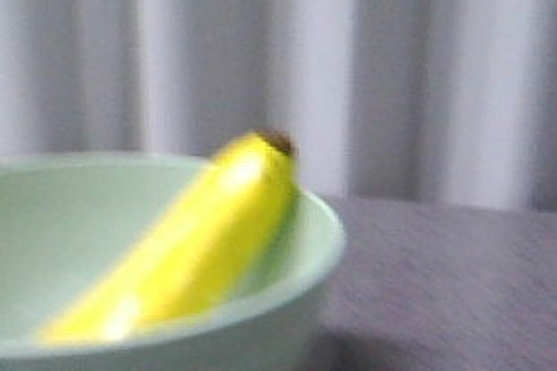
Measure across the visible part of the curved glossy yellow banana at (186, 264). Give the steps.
Physical span ≈ 4.4 cm
Endpoints: (151, 229), (223, 301)
Apparent span = √((223 − 151)² + (301 − 229)²) = 102 px
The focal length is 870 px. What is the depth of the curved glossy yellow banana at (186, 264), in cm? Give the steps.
Distance from the camera = focal length × physical span ÷ apparent span = 870 × 4.4 ÷ 102 = 37.5 cm
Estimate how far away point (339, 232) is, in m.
0.339
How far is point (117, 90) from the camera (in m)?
0.727
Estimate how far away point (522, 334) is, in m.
0.468
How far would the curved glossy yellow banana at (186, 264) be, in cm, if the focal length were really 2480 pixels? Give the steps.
Distance from the camera = focal length × physical span ÷ apparent span = 2480 × 4.4 ÷ 102 = 107.0 cm
